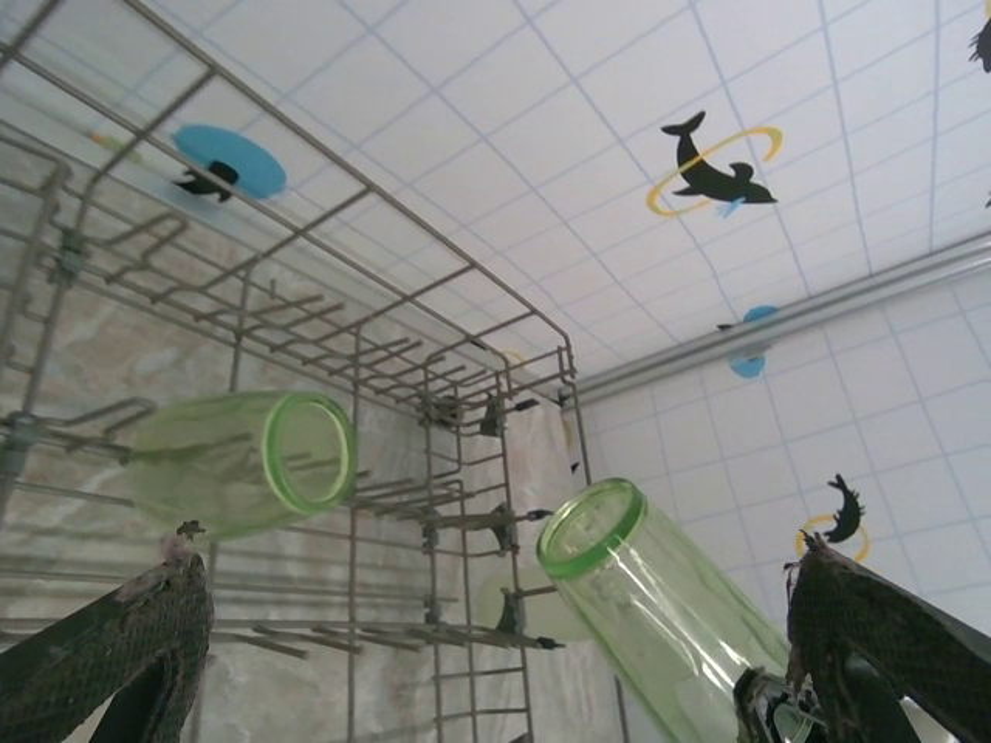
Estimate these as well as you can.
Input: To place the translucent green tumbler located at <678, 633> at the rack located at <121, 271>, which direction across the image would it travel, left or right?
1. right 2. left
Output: 2
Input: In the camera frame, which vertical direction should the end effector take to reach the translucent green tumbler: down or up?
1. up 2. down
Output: 2
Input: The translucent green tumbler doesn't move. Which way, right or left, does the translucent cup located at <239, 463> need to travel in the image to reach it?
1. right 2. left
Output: 1
